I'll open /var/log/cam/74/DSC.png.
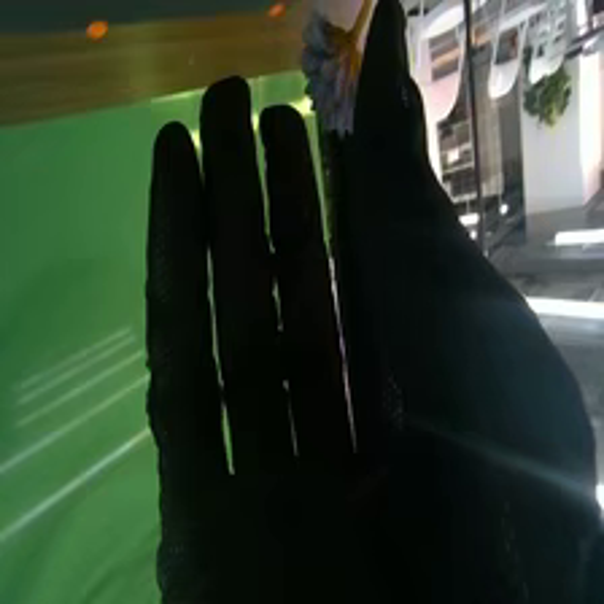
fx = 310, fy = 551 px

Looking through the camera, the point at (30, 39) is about twenty-one centimetres away.
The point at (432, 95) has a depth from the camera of two hundred thirty-five centimetres.
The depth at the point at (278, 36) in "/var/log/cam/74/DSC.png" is thirty-four centimetres.
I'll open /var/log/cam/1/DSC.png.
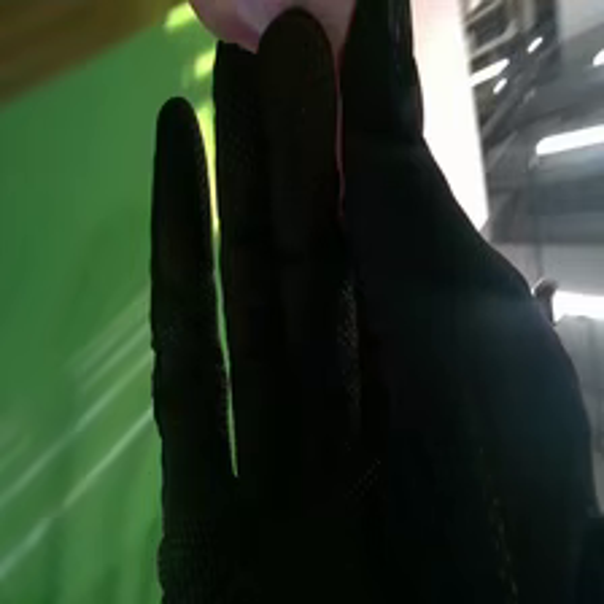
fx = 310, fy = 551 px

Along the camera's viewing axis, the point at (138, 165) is thirty-seven centimetres out.
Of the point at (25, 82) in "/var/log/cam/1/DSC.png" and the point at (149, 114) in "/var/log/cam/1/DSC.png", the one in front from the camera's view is the point at (25, 82) in "/var/log/cam/1/DSC.png".
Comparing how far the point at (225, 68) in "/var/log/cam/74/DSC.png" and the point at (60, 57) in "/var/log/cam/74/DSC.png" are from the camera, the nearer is the point at (60, 57) in "/var/log/cam/74/DSC.png".
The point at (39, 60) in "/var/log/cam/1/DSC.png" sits twenty-seven centimetres from the camera.
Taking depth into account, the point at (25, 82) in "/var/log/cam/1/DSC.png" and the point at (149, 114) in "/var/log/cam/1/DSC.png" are eleven centimetres apart.
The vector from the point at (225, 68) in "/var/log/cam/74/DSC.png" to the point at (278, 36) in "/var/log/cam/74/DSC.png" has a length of seven centimetres.
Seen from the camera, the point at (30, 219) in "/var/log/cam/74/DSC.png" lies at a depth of thirty-one centimetres.
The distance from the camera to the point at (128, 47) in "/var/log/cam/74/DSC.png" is twenty-five centimetres.
